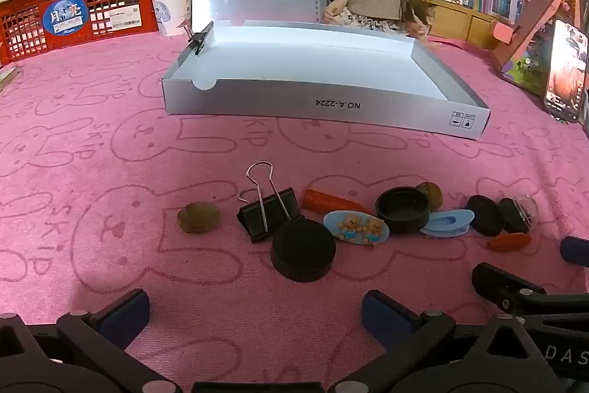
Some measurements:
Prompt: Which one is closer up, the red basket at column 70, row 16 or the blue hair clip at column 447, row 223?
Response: The blue hair clip

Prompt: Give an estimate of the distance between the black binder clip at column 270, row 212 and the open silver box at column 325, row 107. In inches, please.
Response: 5.0 in

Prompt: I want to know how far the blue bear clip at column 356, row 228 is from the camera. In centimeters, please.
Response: 17.6 cm

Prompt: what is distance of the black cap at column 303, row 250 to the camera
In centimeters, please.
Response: 16.6 cm

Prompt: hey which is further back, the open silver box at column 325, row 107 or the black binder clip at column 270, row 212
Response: The open silver box

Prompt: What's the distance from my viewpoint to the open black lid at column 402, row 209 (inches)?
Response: 7.3 in

